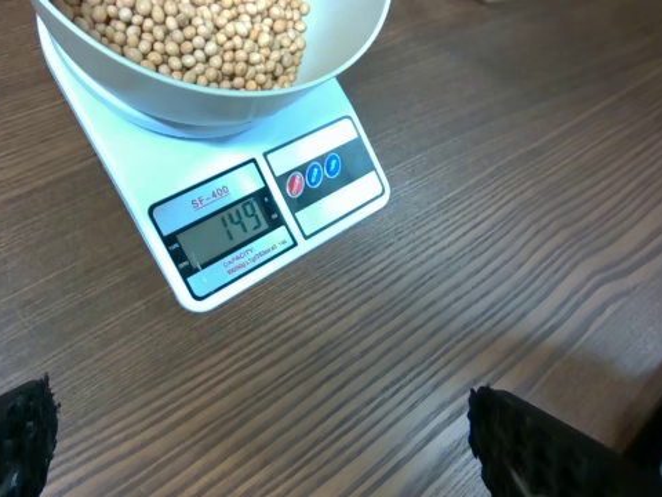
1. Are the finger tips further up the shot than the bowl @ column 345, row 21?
no
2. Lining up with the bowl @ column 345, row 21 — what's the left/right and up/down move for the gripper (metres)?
right 0.04, up 0.08
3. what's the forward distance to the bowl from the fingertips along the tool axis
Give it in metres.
0.18
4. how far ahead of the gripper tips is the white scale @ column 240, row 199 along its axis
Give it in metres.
0.16
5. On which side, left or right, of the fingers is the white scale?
left
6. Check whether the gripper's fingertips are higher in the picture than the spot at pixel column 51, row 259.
no
